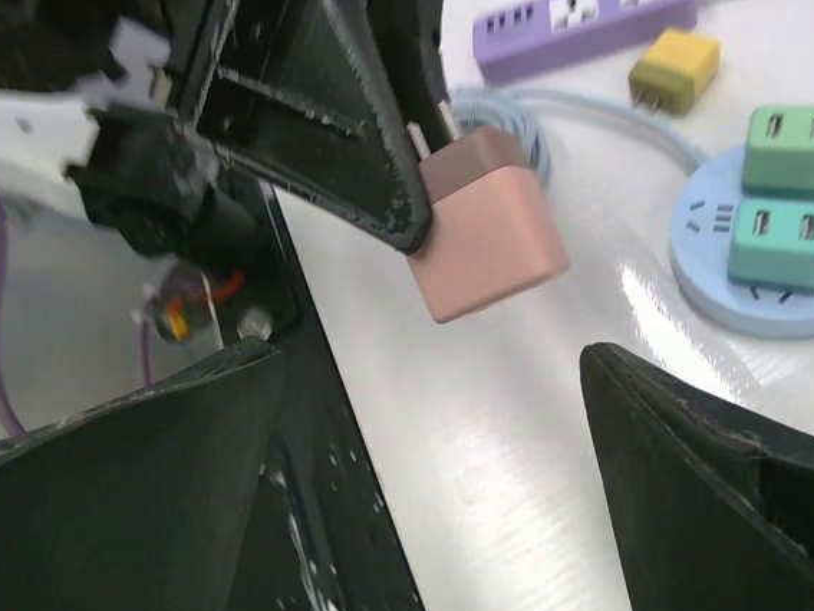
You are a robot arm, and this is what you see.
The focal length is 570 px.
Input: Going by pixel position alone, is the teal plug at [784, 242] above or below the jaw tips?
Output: Above.
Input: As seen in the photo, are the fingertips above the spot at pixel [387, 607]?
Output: Yes.
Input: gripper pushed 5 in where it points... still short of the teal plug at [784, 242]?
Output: No.
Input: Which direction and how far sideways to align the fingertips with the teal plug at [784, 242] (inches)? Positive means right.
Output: 5.9
